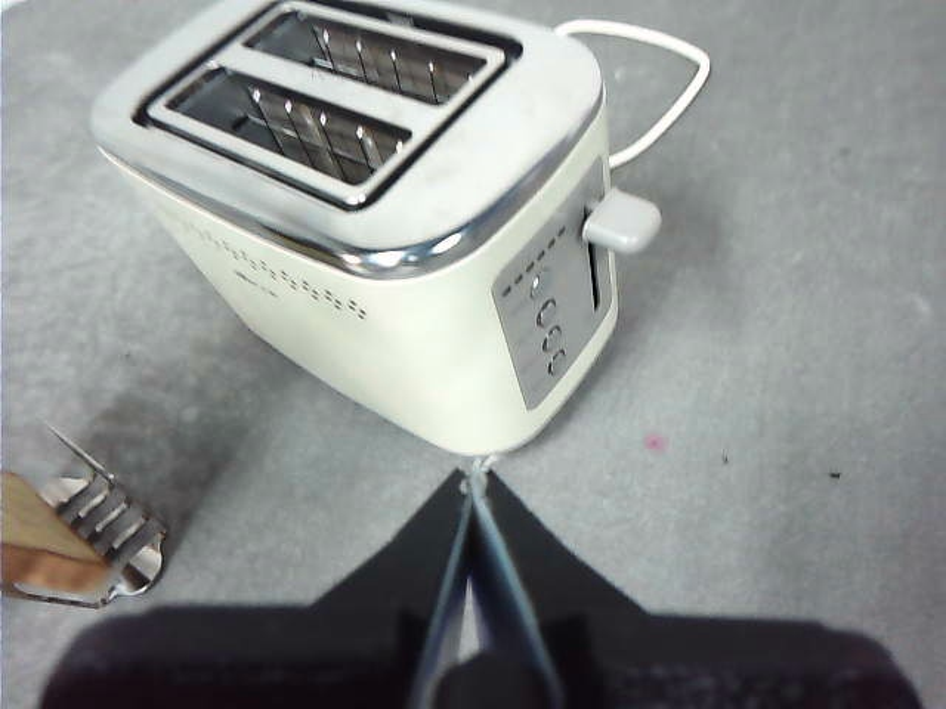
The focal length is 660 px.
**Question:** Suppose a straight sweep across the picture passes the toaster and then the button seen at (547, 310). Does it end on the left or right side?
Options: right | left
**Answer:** right

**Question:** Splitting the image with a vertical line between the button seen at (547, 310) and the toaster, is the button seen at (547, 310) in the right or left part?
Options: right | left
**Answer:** right

